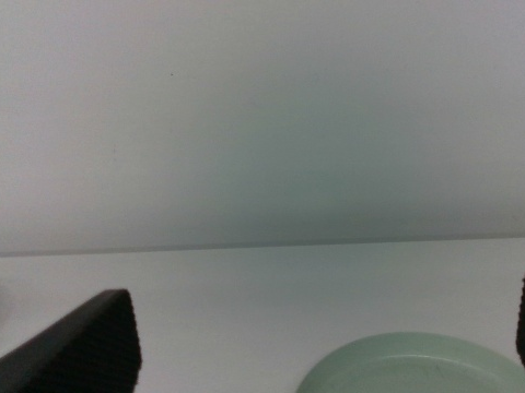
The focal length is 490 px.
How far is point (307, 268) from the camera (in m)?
0.565
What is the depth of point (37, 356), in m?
0.087
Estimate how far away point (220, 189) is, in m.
0.659
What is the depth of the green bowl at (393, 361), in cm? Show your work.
Actual size ≈ 15.6 cm
Edge pixels: (318, 362), (513, 362)
Size in pixels = 513 − 318 = 195 px
Distance from the camera = focal length × actual size ÷ size in pixels = 490 × 15.6 ÷ 195 = 39.2 cm
